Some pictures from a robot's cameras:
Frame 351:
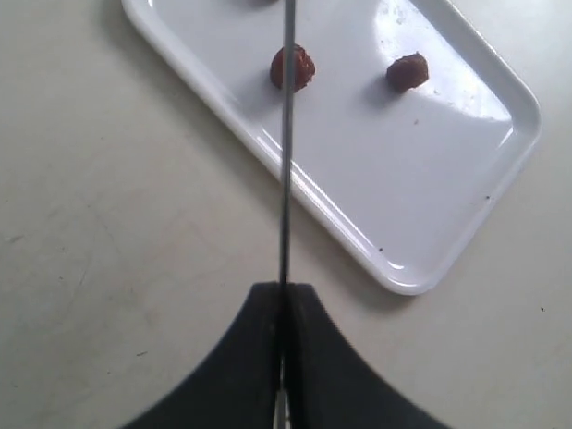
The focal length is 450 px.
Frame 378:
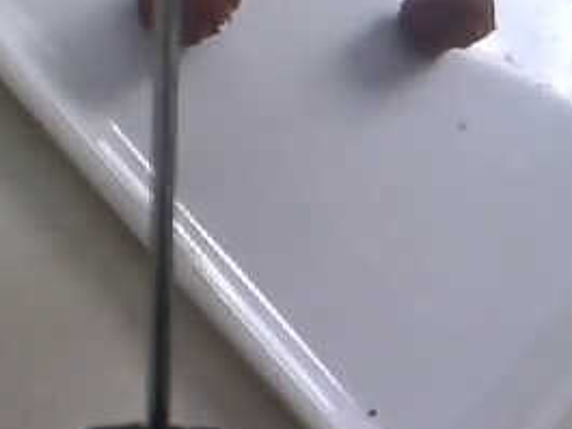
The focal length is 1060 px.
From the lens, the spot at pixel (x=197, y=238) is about 280 millimetres away.
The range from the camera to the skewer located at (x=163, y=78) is 283 millimetres.
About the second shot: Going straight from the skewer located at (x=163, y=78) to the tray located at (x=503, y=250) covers 115 millimetres.
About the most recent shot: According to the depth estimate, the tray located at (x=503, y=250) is 325 millimetres from the camera.
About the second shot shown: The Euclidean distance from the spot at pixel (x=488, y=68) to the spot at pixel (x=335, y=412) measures 123 millimetres.
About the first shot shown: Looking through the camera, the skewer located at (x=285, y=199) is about 267 millimetres away.
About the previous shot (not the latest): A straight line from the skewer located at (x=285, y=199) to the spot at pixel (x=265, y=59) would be 91 millimetres long.
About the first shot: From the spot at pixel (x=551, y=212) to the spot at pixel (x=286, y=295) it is 298 millimetres.
